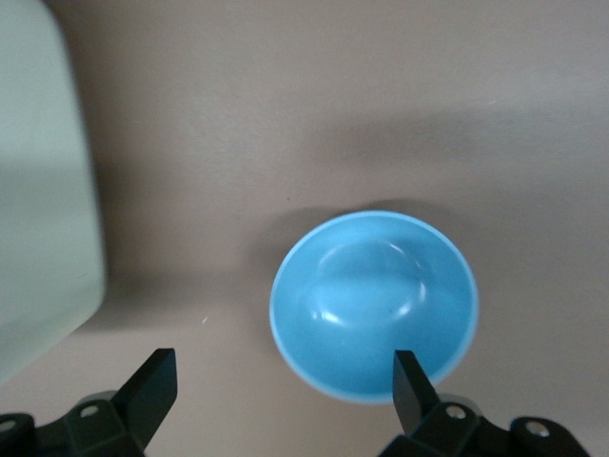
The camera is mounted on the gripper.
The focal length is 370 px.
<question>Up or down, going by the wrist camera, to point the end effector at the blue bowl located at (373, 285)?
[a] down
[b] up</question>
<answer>[b] up</answer>
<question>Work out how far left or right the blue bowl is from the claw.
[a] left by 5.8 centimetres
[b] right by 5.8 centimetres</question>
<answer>[b] right by 5.8 centimetres</answer>
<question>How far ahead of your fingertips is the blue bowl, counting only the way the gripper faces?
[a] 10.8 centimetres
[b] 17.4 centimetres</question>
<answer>[a] 10.8 centimetres</answer>
